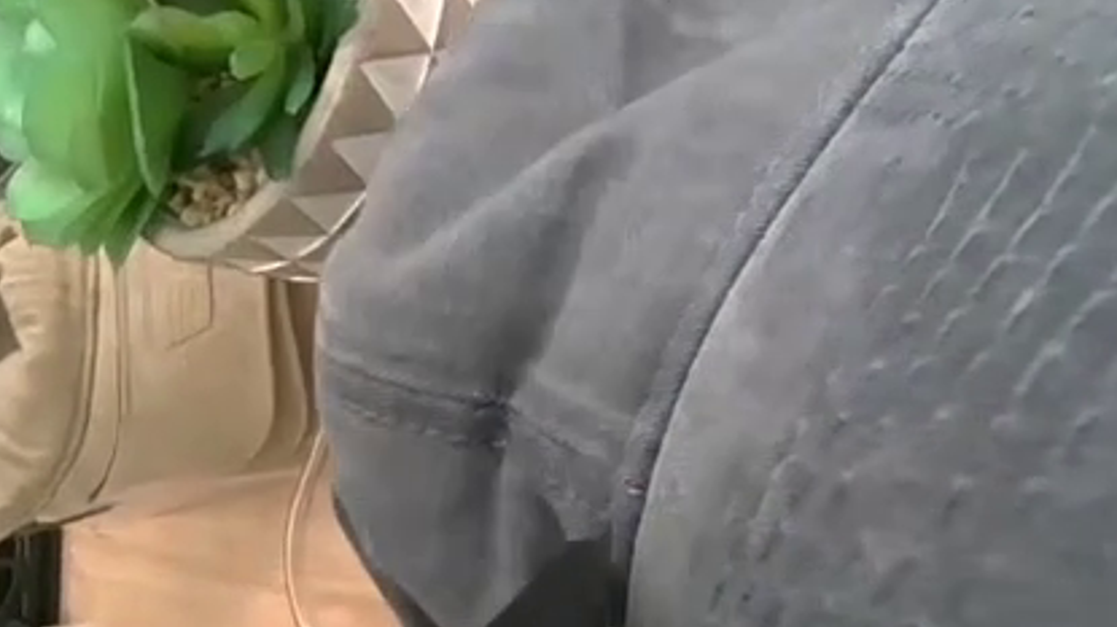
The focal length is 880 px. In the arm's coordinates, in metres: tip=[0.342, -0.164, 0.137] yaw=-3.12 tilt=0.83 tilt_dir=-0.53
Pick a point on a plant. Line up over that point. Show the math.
Plant: at (157, 41)
Where the gripper would land: (1015, 516)
Error right in the picture ≈ -0.123 m
Error up in the picture ≈ 0.103 m
Picture right, in the arm's axes = (cos(yaw), sin(yaw)) = (cos(-3.12), sin(-3.12)) = (-1.000, -0.022)
Picture up, in the arm's axes = (-sin(yaw), cos(yaw)) = (0.022, -1.000)
Move = error right × picture right + error up × picture up = -0.123 × (-1.000, -0.022) + 0.103 × (0.022, -1.000) = (0.125, -0.100) m
New position = tip + move = (0.342, -0.164) + (0.125, -0.100) = (0.467, -0.264) m
Distance to move = √(0.125² + (-0.100)²) = 0.160 m
Already lined up (within 0.02 m)? 0.160 ≥ 0.02, so no
